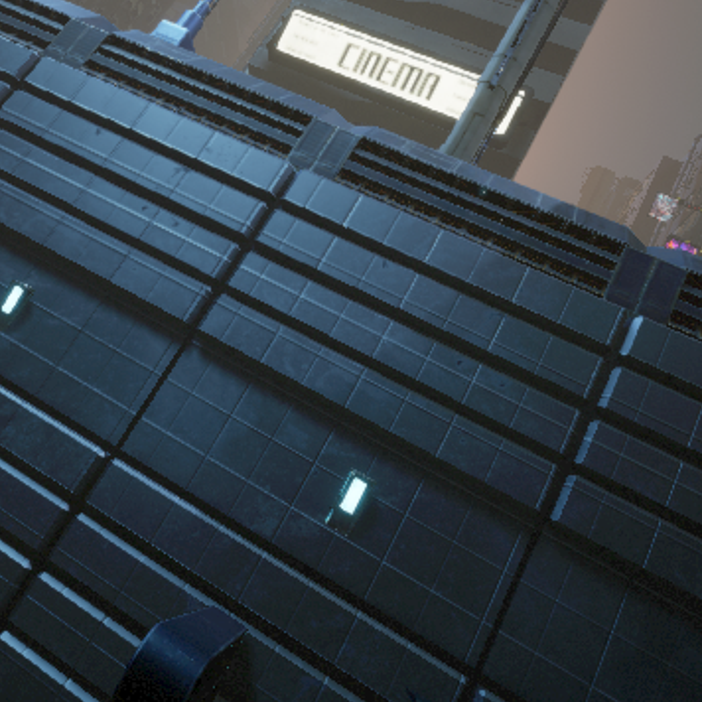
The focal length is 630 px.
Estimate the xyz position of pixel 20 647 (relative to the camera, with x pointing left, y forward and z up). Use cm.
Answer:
(467, 843, -418)

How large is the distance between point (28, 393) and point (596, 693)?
369 inches

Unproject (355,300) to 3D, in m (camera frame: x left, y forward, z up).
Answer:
(-0.01, 10.67, 0.86)

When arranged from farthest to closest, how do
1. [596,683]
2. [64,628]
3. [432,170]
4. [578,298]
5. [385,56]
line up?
1. [385,56]
2. [432,170]
3. [578,298]
4. [596,683]
5. [64,628]

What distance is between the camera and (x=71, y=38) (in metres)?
12.5

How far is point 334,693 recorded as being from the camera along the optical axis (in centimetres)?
858

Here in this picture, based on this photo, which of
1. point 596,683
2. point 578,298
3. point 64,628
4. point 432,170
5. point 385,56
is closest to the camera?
point 64,628

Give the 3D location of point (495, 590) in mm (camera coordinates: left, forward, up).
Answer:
(-1911, 9361, -3308)

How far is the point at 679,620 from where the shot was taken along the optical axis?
30.9 ft

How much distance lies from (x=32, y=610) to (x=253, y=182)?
7711mm

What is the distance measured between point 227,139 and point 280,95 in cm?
203

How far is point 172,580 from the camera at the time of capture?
29.0 feet

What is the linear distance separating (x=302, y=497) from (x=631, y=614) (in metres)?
4.66

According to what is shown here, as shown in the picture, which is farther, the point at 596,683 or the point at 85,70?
the point at 85,70

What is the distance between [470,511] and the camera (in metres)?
9.69

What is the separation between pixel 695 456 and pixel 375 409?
4533 millimetres

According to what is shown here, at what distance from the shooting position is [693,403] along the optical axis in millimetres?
10231

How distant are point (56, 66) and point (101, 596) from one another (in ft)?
32.9

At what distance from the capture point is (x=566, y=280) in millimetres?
11266

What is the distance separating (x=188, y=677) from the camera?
17.3 ft

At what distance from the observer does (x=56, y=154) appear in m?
11.3

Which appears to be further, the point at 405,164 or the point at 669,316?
the point at 405,164
